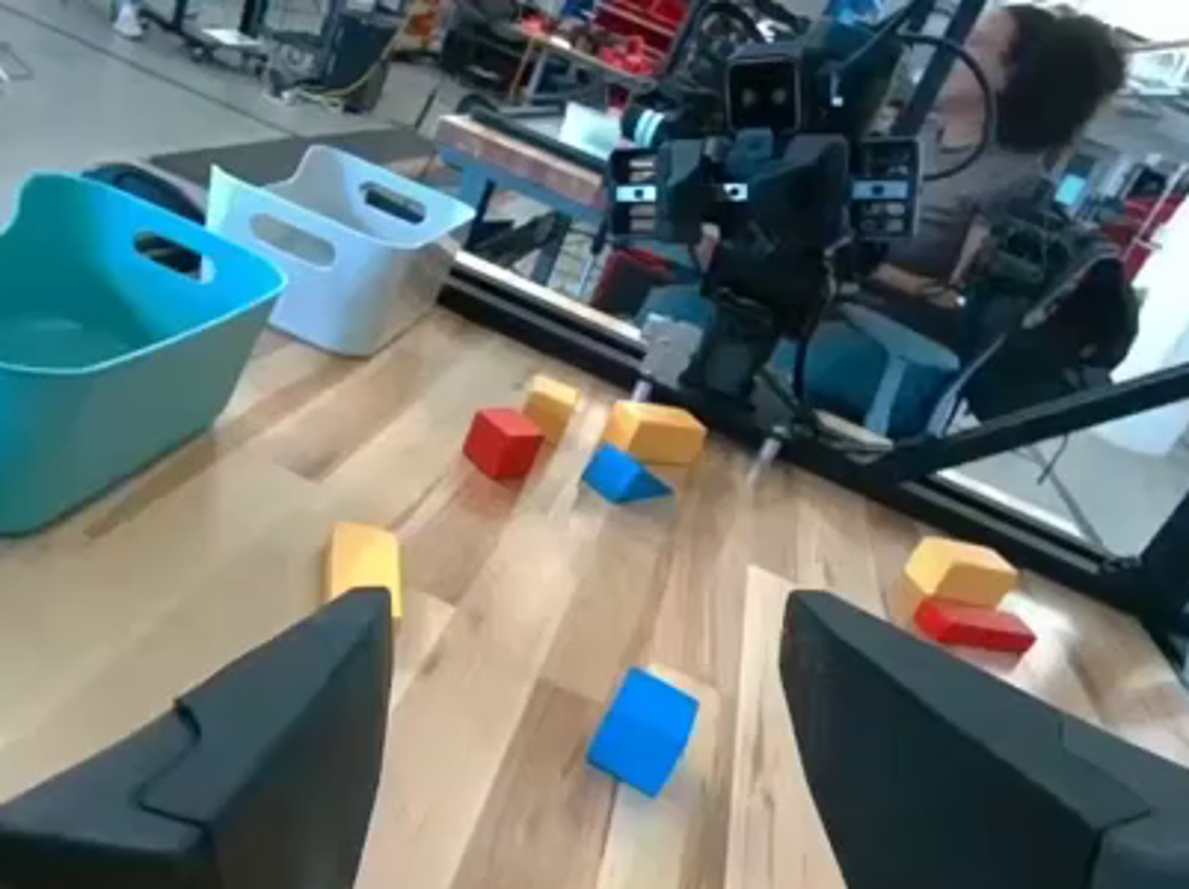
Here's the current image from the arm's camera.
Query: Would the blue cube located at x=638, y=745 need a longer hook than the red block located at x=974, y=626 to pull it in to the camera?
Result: no
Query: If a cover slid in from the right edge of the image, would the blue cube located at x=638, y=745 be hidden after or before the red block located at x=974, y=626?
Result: after
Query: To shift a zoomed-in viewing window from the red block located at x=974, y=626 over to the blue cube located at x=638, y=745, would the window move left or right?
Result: left
